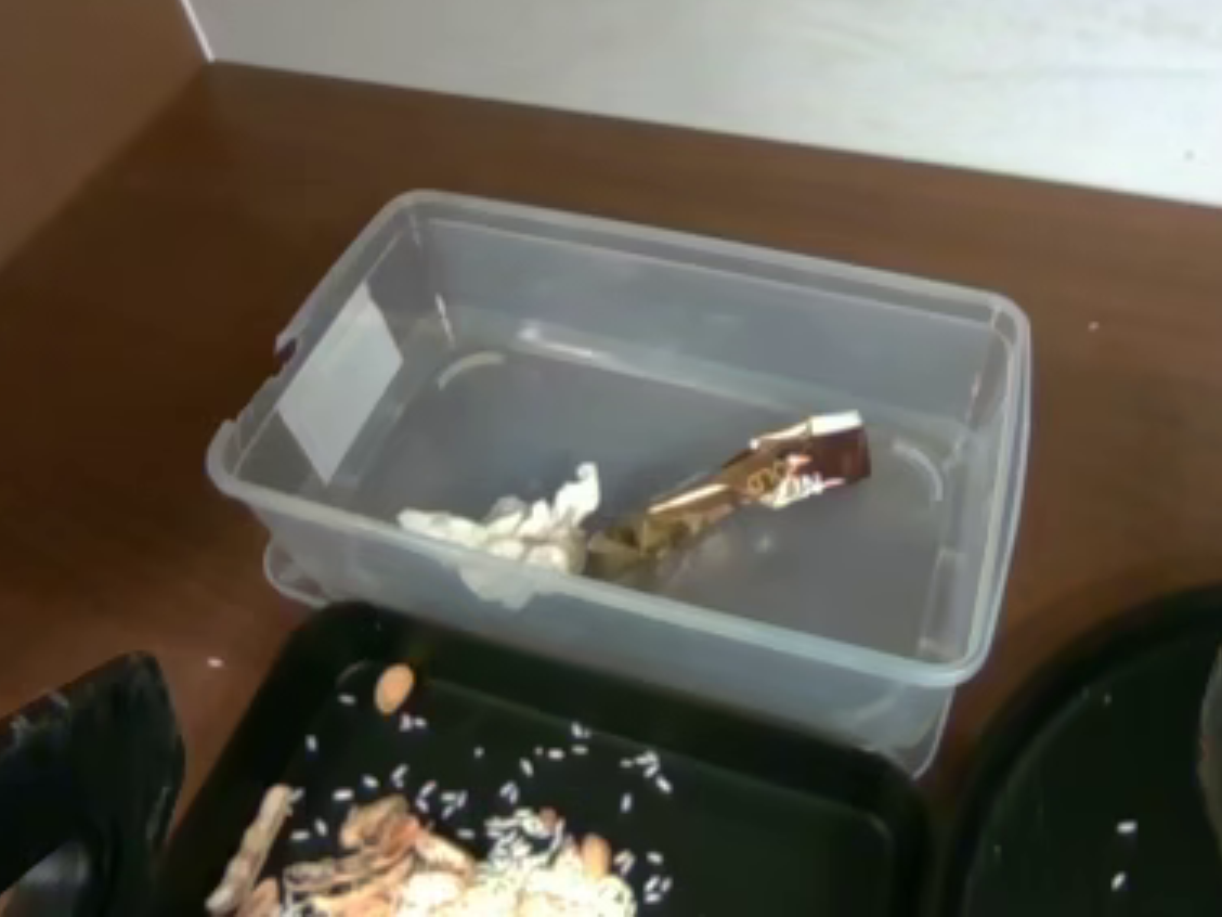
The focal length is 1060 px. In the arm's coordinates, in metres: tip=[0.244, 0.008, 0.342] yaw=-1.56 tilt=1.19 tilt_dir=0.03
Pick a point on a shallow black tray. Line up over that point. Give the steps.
Shallow black tray: at (784, 834)
Where the gripper would land: below the picture
Offset right in the picture ≈ 0.025 m
Offset up in the picture ≈ 0.095 m
Picture right, in the arm's axes = (cos(yaw), sin(yaw)) = (cos(-1.56), sin(-1.56)) = (0.011, -1.000)
Picture up, in the arm's axes = (-sin(yaw), cos(yaw)) = (1.000, 0.011)
Move = offset right × picture right + offset up × picture up = 0.025 × (0.011, -1.000) + 0.095 × (1.000, 0.011) = (0.095, -0.024) m
Target = tip + move = (0.244, 0.008) + (0.095, -0.024) = (0.339, -0.016) m
Length of the move = √(0.095² + (-0.024)²) = 0.098 m
Lined up before moving (within 0.02 m)? 0.098 ≥ 0.02, so no
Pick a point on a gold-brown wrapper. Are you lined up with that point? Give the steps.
Gold-brown wrapper: at (801, 460)
Where the gripper would land: below the picture
Offset right in the picture ≈ 0.039 m
Offset up in the picture ≈ 0.253 m
Picture right, in the arm's axes = (cos(yaw), sin(yaw)) = (cos(-1.56), sin(-1.56)) = (0.011, -1.000)
Picture up, in the arm's axes = (-sin(yaw), cos(yaw)) = (1.000, 0.011)
Move = offset right × picture right + offset up × picture up = 0.039 × (0.011, -1.000) + 0.253 × (1.000, 0.011) = (0.253, -0.036) m
Target = tip + move = (0.244, 0.008) + (0.253, -0.036) = (0.497, -0.028) m
Length of the move = √(0.253² + (-0.036)²) = 0.256 m
Lined up (within 0.02 m)? 0.256 ≥ 0.02, so no
